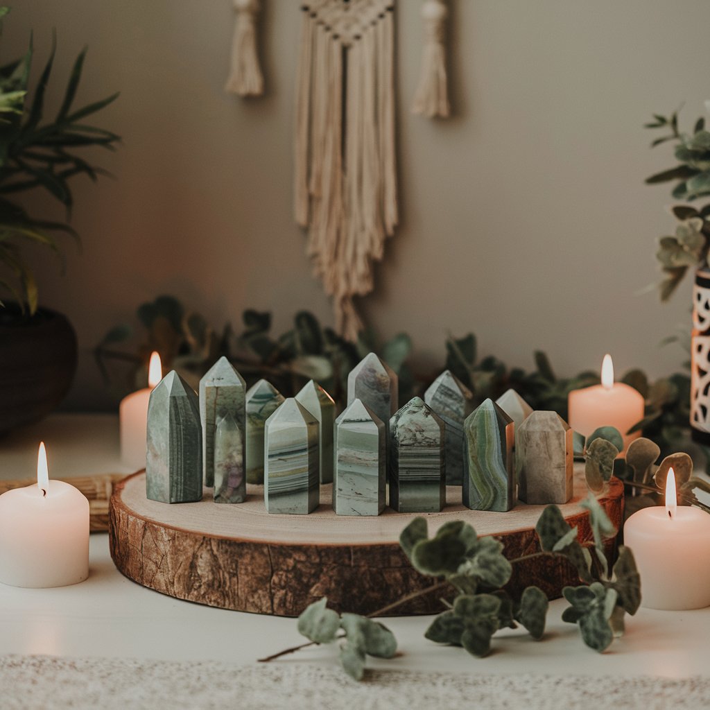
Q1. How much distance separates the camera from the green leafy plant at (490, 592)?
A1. Roughly 78.3 centimetres

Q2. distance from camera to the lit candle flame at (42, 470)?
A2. Roughly 83.1 centimetres

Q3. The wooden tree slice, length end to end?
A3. Roughly 26.9 centimetres

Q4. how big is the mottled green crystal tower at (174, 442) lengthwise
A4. Roughly 7.6 centimetres

